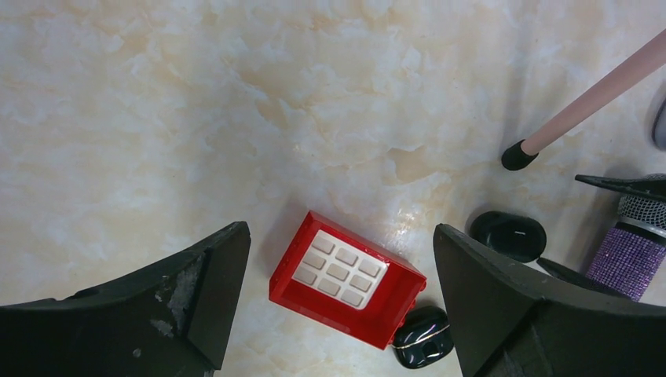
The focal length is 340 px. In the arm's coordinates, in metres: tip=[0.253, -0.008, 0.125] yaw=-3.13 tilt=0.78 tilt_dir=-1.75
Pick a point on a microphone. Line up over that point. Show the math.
Microphone: pixel (627, 259)
Spot straight below the gripper: (310, 198)
Error right in the image ~ 0.261 m
Error up in the image ~ -0.052 m
Image right, in the arm's axes = (cos(yaw), sin(yaw)) = (cos(-3.13), sin(-3.13)) = (-1.000, -0.012)
Image up, in the arm's axes = (-sin(yaw), cos(yaw)) = (0.012, -1.000)
Move = error right * image right + error up * image up = 0.261 * (-1.000, -0.012) + (-0.052) * (0.012, -1.000) = (-0.262, 0.049) m
Target = tip + move = (0.253, -0.008) + (-0.262, 0.049) = (-0.009, 0.041) m
Distance to move = sqrt((-0.262)**2 + 0.049**2) = 0.267 m
Already lined up (within 0.02 m)? 0.267 >= 0.02, so no
